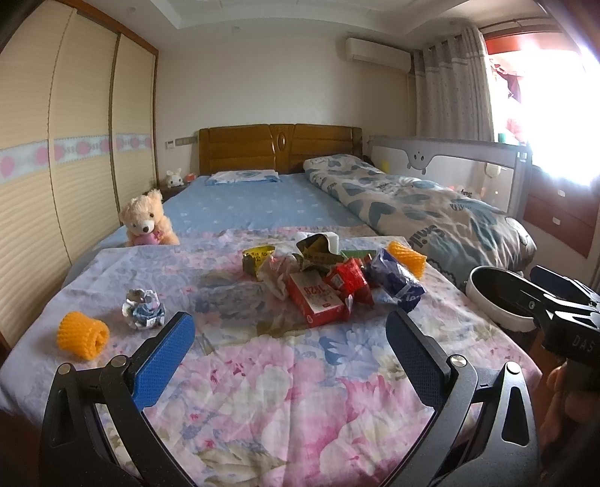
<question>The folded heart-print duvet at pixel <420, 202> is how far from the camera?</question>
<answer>Roughly 85.6 cm from the viewpoint.</answer>
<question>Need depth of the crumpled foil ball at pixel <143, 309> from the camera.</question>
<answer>The depth is 27.4 cm.</answer>
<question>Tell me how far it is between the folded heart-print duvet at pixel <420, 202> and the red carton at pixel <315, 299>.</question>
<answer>Straight line: 80.0 cm.</answer>
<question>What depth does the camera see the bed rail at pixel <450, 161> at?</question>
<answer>108.3 cm, roughly.</answer>
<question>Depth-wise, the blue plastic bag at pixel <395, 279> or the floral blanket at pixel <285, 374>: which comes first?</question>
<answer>Looks like the floral blanket.</answer>
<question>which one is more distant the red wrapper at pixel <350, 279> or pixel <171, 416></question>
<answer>Looks like the red wrapper at pixel <350, 279>.</answer>
